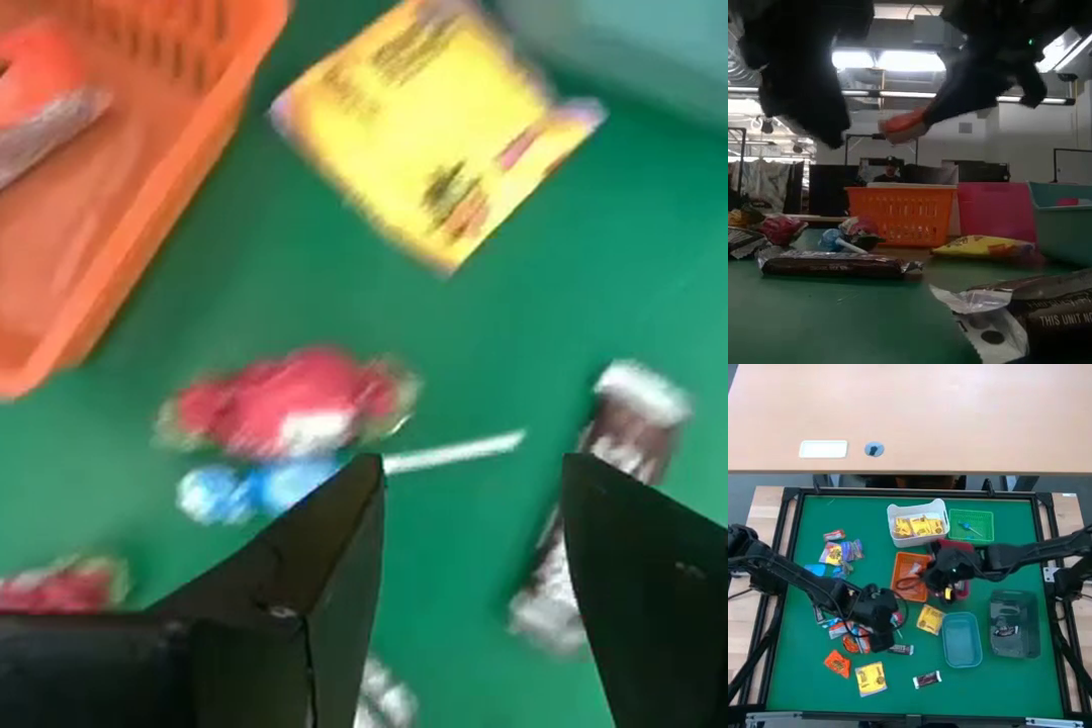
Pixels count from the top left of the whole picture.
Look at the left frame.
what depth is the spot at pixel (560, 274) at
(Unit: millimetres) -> 213 millimetres
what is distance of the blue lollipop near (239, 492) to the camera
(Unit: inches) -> 6.9 inches
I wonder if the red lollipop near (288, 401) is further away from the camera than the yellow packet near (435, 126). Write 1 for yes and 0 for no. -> 0
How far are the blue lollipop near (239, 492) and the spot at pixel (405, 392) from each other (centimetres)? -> 5.4 centimetres
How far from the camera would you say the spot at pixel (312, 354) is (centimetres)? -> 18.0 centimetres
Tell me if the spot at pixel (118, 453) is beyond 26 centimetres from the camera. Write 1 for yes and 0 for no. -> 0
